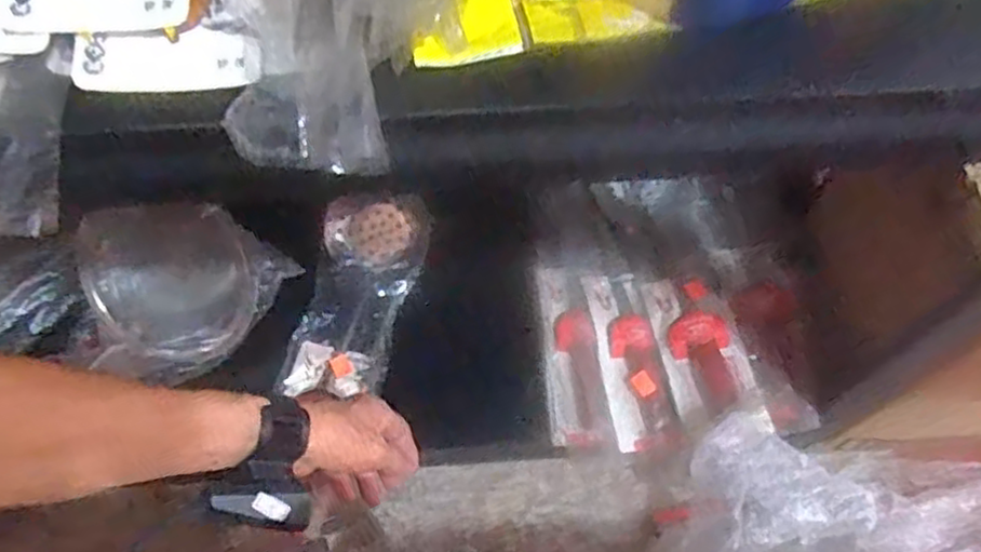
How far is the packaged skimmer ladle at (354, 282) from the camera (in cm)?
78.8
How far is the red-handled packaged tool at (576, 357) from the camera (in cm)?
78.7
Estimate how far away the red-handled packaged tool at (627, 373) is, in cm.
78.0
